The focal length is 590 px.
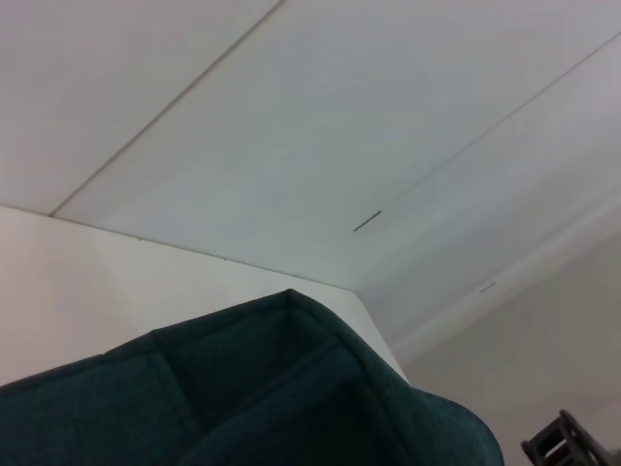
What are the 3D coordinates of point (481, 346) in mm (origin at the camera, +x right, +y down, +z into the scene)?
(487, 304, 1636)

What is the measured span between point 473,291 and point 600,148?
0.515 m

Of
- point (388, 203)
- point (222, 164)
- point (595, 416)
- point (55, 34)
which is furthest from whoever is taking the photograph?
point (595, 416)

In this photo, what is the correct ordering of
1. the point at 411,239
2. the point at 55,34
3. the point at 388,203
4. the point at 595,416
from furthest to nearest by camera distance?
the point at 595,416 → the point at 411,239 → the point at 388,203 → the point at 55,34

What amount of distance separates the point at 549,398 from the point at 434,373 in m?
0.301

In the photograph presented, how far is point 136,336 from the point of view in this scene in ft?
1.505

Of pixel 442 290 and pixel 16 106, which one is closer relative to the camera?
pixel 16 106

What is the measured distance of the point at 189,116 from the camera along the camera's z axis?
431mm

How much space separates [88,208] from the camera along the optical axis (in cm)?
47.1

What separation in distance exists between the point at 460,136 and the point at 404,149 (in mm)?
76

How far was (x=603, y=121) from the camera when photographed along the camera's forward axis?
0.803 m

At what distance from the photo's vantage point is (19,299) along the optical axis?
15.17 inches

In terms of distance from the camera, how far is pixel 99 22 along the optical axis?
13.18 inches

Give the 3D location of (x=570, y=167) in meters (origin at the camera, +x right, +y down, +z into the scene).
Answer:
(0.402, -0.104, 0.904)

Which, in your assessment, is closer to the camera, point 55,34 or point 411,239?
point 55,34

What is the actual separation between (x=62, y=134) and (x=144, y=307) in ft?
0.525

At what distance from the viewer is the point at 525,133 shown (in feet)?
2.367

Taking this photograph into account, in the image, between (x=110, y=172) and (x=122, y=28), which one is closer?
(x=122, y=28)

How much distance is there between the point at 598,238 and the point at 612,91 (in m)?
0.843

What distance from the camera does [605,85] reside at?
70.7cm

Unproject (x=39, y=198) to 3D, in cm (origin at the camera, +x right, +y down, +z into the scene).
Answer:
(-19.3, -2.7, 43.4)

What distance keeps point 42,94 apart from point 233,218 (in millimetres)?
253

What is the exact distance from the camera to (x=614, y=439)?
1.498m
